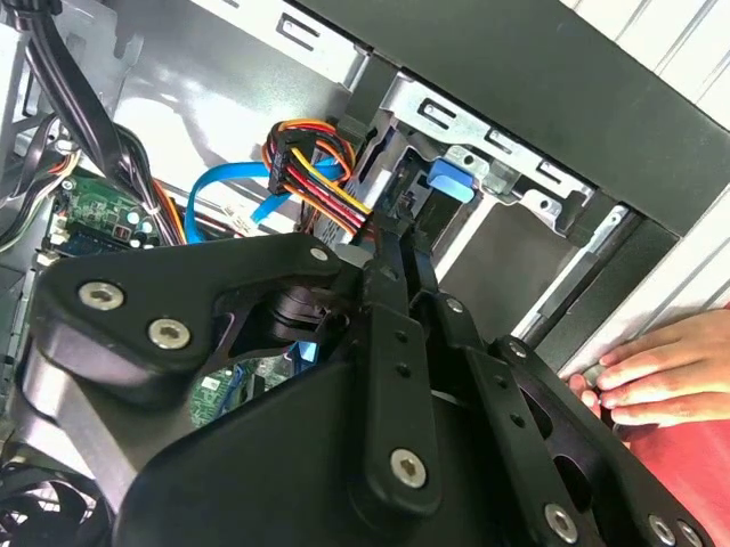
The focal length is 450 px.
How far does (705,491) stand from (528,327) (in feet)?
1.842

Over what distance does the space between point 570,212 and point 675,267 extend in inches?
11.92

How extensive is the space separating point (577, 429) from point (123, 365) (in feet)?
0.305

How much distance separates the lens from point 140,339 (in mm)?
68

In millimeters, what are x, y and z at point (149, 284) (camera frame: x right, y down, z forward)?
(-37, 2, 78)

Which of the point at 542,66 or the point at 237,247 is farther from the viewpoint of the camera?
the point at 542,66

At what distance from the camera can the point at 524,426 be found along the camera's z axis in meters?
0.085

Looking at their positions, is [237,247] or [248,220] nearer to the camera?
[237,247]

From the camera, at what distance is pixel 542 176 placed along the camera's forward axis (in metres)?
0.154

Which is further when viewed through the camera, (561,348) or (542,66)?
(561,348)

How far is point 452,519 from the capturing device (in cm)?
6.9

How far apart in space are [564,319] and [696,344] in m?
0.296

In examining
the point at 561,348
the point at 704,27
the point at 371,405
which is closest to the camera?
the point at 371,405

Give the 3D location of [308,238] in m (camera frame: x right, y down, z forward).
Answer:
(-0.014, -0.008, 0.117)

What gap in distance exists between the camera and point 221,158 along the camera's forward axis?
12.11 inches

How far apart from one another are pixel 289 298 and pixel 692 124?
0.141 meters

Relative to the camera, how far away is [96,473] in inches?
2.65

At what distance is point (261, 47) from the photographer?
0.277m

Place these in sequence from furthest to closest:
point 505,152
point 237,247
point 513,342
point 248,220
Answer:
point 248,220
point 505,152
point 513,342
point 237,247

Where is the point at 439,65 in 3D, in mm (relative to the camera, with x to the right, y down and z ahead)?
(22, -59, 129)

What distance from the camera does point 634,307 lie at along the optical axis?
411mm

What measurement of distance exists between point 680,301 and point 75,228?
0.502 meters

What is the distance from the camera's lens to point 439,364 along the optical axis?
0.369 ft
